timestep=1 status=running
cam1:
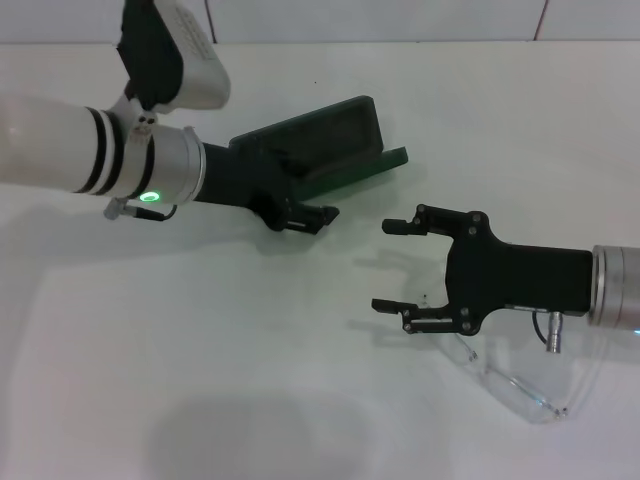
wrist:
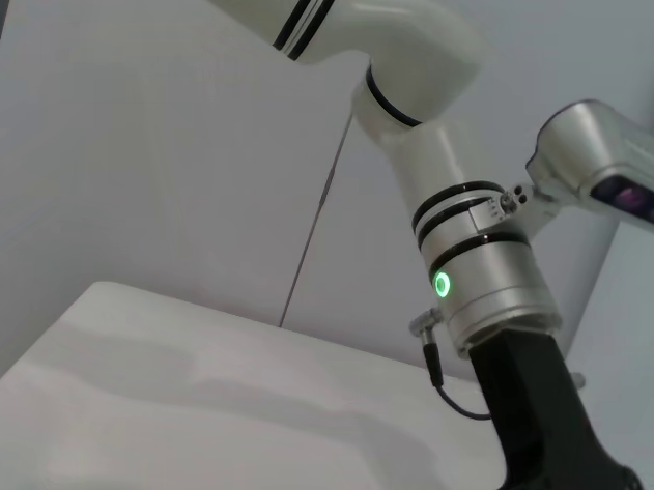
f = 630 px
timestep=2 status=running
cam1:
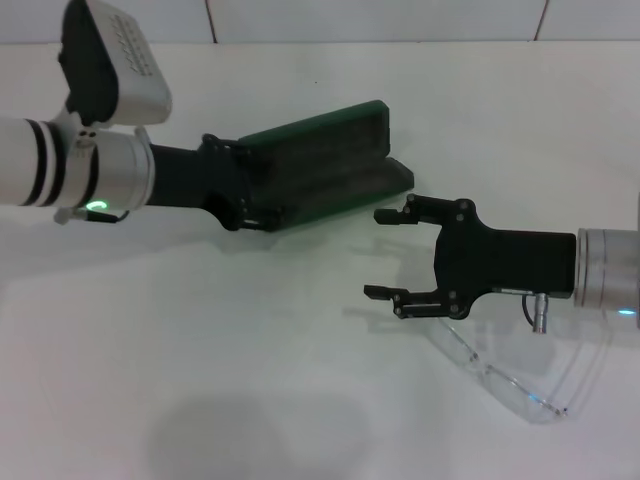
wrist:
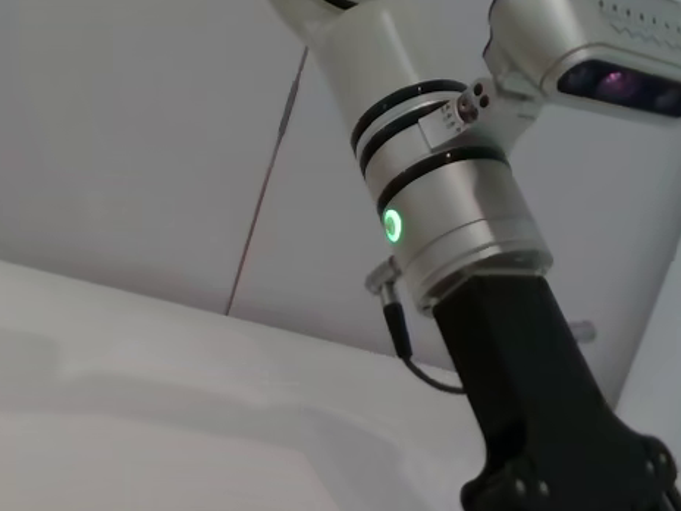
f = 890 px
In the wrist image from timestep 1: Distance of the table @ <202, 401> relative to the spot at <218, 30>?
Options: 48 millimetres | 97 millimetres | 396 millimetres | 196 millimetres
396 millimetres
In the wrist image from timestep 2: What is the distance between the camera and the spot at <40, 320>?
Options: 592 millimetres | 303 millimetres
592 millimetres
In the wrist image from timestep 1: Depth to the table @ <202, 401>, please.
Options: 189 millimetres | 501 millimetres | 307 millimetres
501 millimetres
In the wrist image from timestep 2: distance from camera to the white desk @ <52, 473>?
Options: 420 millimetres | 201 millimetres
420 millimetres
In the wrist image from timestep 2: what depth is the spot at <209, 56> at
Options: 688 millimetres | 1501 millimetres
688 millimetres
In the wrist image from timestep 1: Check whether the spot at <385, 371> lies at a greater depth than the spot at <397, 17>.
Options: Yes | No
Yes
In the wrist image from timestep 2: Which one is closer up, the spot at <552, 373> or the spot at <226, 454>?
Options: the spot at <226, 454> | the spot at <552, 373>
the spot at <552, 373>
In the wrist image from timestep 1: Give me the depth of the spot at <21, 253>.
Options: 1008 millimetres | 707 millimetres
707 millimetres
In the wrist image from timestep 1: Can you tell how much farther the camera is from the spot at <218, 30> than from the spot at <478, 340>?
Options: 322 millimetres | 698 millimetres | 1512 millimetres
322 millimetres
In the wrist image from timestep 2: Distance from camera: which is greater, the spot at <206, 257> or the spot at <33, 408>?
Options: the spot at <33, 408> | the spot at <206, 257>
the spot at <206, 257>
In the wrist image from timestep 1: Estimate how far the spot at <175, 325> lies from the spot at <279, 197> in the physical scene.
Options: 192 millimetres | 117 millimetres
192 millimetres
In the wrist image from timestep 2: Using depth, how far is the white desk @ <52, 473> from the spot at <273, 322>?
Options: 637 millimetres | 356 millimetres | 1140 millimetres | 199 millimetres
356 millimetres
